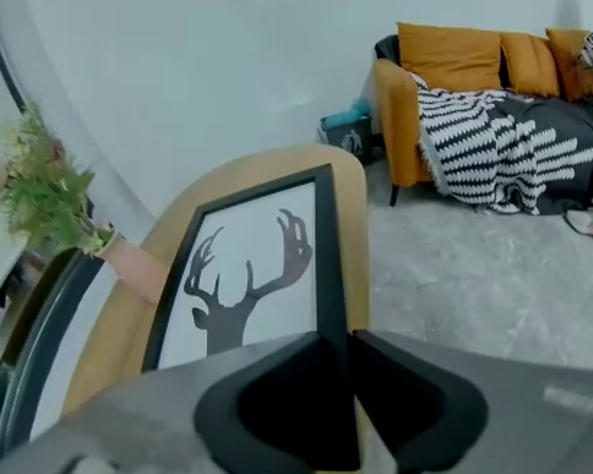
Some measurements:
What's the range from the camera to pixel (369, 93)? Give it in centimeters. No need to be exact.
Roughly 103 centimeters.
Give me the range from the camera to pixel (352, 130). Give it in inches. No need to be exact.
Roughly 42 inches.
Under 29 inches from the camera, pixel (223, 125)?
Nope.
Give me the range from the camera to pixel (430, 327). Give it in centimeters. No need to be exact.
Roughly 58 centimeters.
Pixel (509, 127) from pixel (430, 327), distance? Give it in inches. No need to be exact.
Roughly 29 inches.
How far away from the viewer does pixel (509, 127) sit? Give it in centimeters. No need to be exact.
Roughly 48 centimeters.
